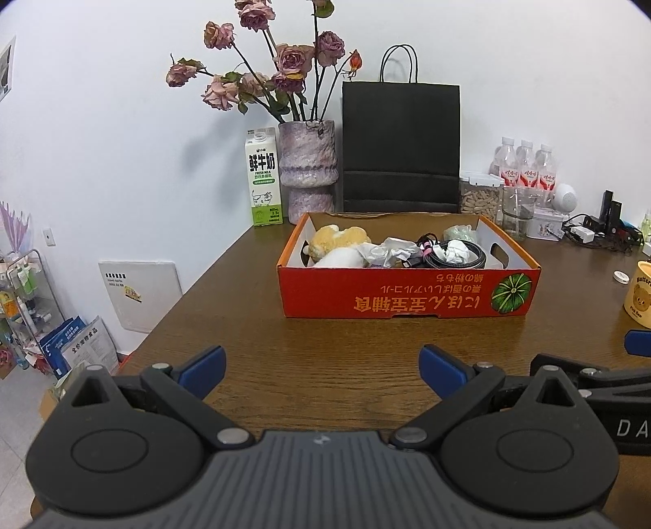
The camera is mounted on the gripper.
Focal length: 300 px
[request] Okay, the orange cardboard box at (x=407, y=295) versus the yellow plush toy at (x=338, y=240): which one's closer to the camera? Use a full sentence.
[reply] Of the orange cardboard box at (x=407, y=295) and the yellow plush toy at (x=338, y=240), the shallower in depth is the orange cardboard box.
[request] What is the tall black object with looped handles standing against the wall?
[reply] A paper shopping bag
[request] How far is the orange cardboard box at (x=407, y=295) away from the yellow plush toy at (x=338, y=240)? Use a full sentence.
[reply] Taking depth into account, the orange cardboard box at (x=407, y=295) and the yellow plush toy at (x=338, y=240) are 5.2 inches apart.
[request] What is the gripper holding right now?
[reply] Nothing
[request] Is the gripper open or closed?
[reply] The gripper is open.
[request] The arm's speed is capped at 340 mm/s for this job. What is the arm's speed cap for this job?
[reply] The arm's speed cap is 340 mm/s.
